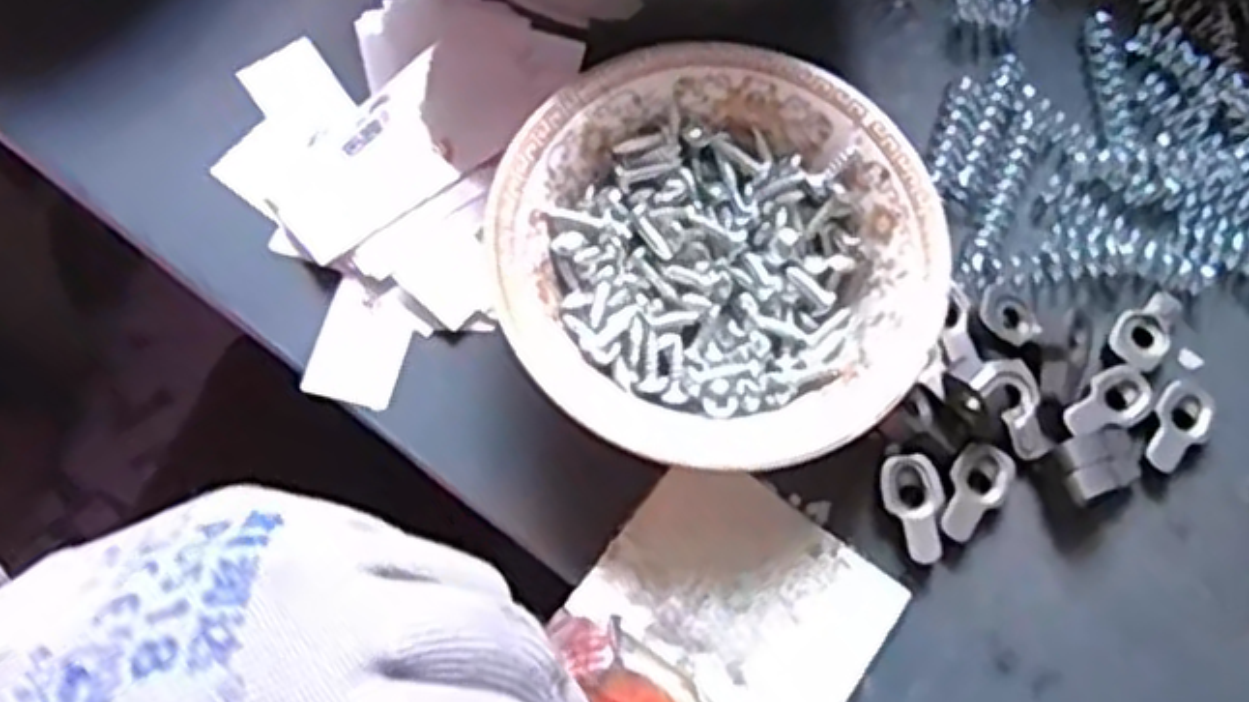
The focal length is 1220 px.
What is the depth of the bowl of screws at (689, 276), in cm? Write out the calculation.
Endpoints: (485, 259), (953, 259)
Actual size ≈ 13.3 cm
Apparent size = 953 − 485 = 468 px
Depth = focal length × actual size ÷ apparent size = 1220 × 13.3 ÷ 468 = 34.7 cm
